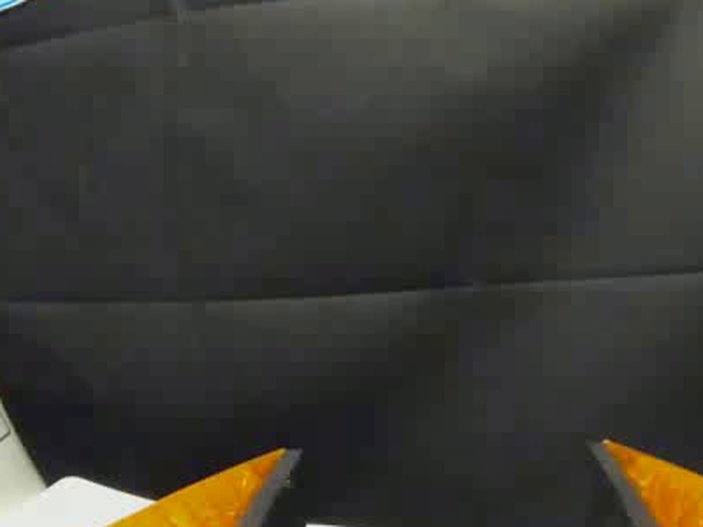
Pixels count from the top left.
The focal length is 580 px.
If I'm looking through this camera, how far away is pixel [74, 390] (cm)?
~75.3 centimetres
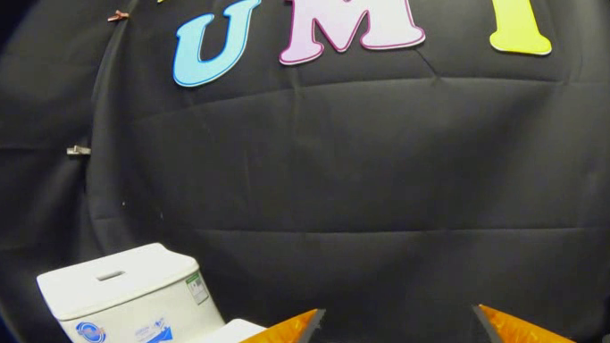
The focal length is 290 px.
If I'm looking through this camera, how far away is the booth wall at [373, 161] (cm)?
~63.2 centimetres
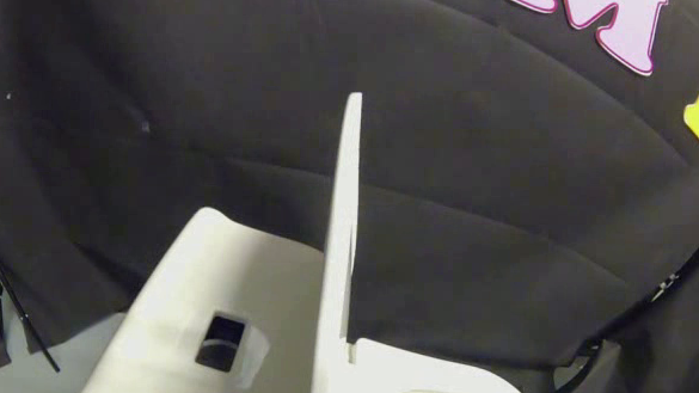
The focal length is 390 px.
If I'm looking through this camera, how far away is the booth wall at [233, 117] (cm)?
~61.8 centimetres
